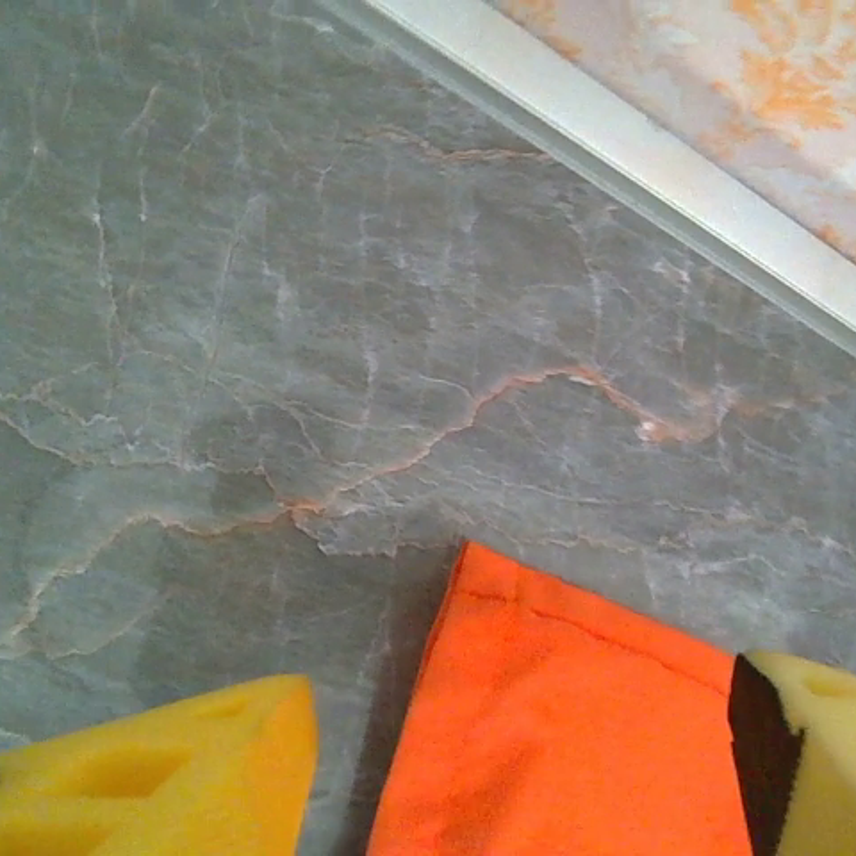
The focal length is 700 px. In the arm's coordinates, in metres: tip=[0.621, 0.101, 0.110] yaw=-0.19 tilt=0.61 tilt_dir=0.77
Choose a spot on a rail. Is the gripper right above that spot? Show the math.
Rail: pixel (716, 197)
Spot straight below the gripper: (391, 583)
Gap right in the image ≈ 0.097 m
Gap up in the image ≈ 0.108 m
Image right, in the arm's axes = (cos(yaw), sin(yaw)) = (cos(-0.19), sin(-0.19)) = (0.982, -0.189)
Image up, in the arm's axes = (-sin(yaw), cos(yaw)) = (0.189, 0.982)
Move = gap right × image right + gap up × image up = 0.097 × (0.982, -0.189) + 0.108 × (0.189, 0.982) = (0.116, 0.088) m
Target = tip + move = (0.621, 0.101) + (0.116, 0.088) = (0.737, 0.189) m
Distance to move = √(0.116² + 0.088²) = 0.146 m
Lined up (within 0.02 m)? 0.146 ≥ 0.02, so no
